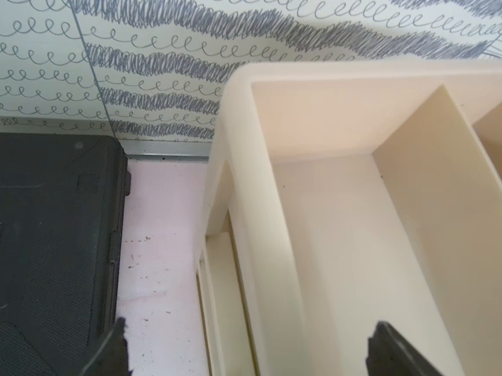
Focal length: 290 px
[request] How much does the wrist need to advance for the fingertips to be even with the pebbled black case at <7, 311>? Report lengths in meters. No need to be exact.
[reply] Approx. 0.10 m.
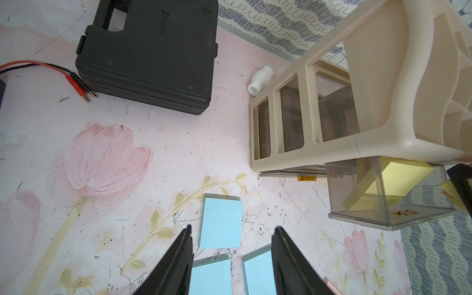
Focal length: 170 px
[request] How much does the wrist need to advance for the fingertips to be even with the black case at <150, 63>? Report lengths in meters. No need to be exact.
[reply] Approx. 0.21 m.
